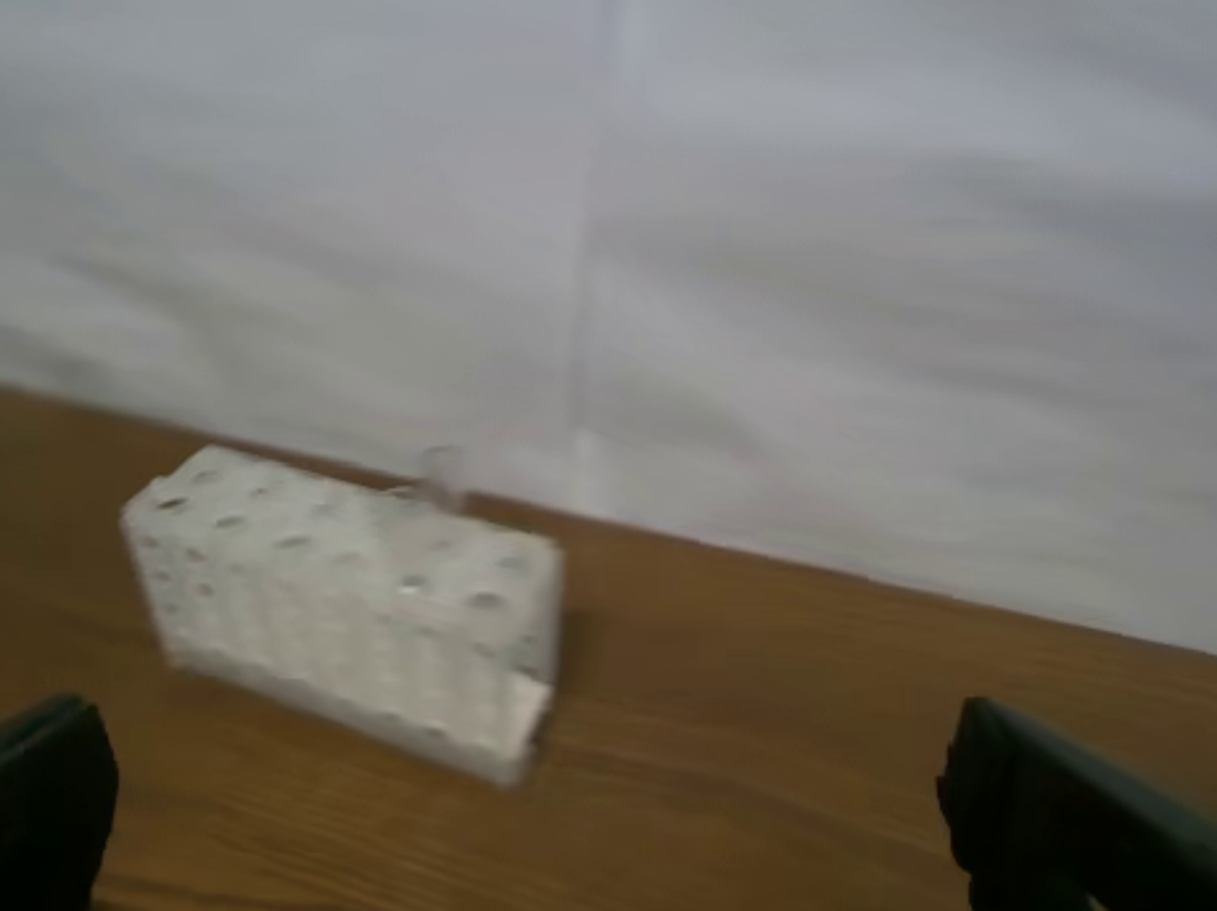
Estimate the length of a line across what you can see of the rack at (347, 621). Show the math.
Real size: about 10.3 cm
Edges: (301, 707), (376, 493)
Size in pixels = sqrt((376 - 301)^2 + (707 - 493)^2) = 227 px
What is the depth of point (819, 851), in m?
0.348
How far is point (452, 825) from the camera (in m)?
0.352
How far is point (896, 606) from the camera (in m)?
0.469
